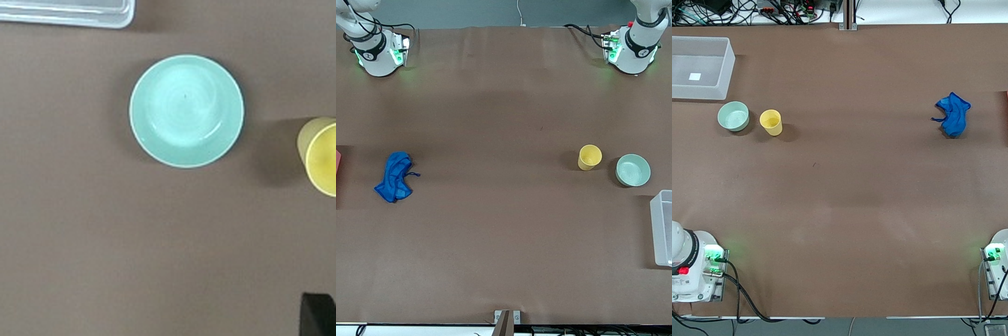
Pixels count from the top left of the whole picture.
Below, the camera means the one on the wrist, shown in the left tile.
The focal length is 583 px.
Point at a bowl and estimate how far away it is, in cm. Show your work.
Location: (189, 111)
Edges: (146, 152), (227, 70)
Span in pixels = sqrt((227 - 146)^2 + (152 - 70)^2) = 115 px
Physical span: about 12.4 cm
Depth = focal length * physical span / span in pixels = 583 * 12.4 / 115 = 62.9 cm
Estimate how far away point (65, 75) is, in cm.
64.8
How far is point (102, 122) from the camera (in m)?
0.657
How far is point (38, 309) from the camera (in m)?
0.695
